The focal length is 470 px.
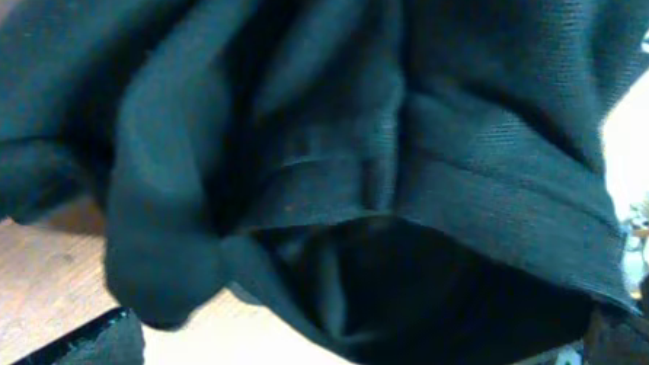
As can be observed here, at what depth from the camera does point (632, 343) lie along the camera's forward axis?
76mm

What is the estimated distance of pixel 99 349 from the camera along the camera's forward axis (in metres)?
0.09

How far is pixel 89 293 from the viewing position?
0.982ft

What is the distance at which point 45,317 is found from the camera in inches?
11.21

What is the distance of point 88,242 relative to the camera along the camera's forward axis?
30.9 centimetres

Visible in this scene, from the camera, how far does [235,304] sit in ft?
1.11

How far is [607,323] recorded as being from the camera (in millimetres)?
84

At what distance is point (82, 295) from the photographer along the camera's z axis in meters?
0.30

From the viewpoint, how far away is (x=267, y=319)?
13.62 inches
